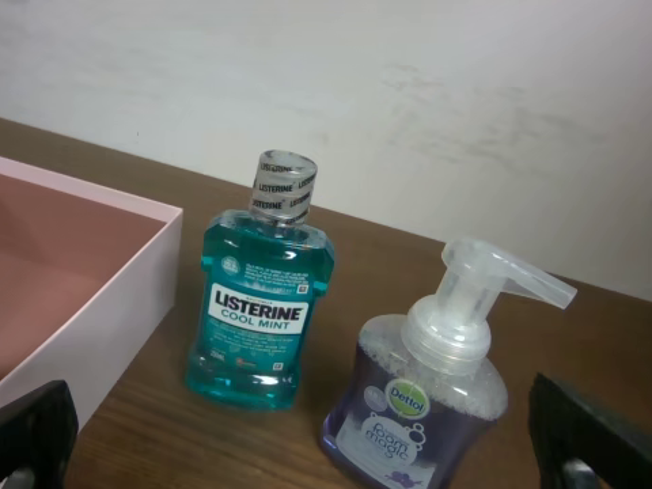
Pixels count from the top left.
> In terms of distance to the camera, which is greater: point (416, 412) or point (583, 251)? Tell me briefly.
Farther: point (583, 251)
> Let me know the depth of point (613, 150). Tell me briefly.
Depth: 552 mm.
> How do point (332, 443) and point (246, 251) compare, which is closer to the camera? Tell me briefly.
Looks like point (246, 251).
